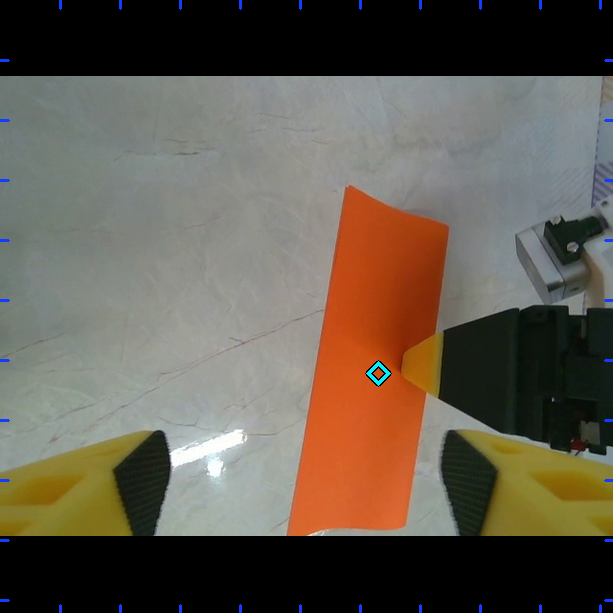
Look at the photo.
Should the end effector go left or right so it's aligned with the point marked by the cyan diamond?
Right.
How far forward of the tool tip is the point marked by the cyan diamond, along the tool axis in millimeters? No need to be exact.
124 millimeters.
